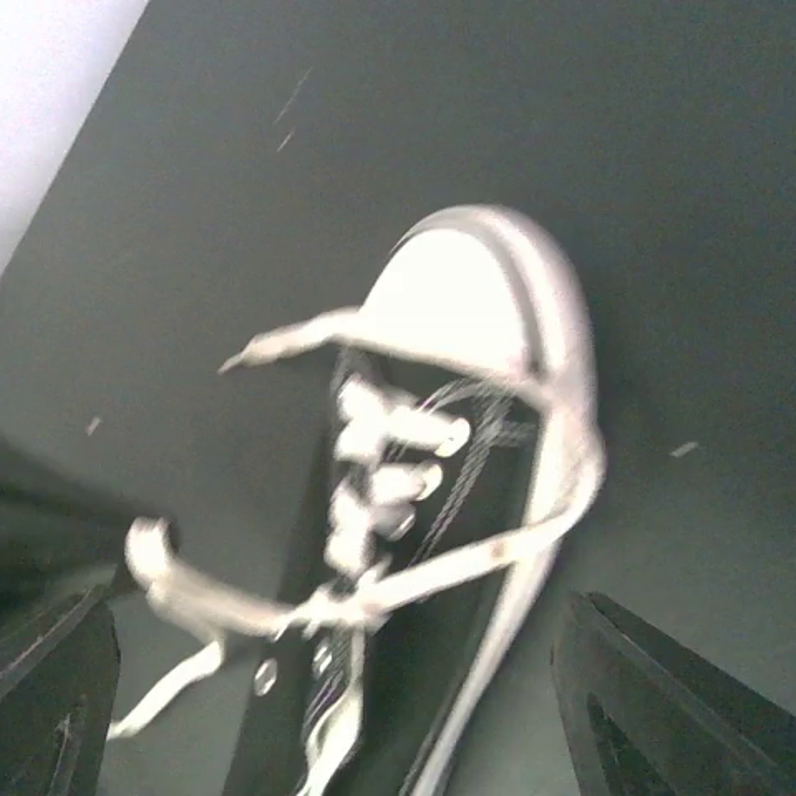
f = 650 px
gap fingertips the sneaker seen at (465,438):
11.0 cm
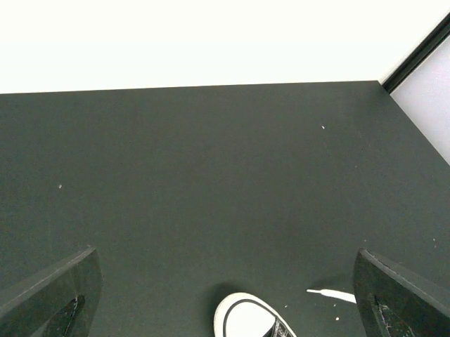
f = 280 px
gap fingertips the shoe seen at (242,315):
26.4 cm
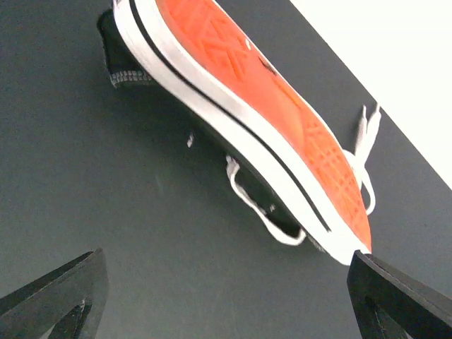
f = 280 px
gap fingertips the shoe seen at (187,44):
9.5 cm
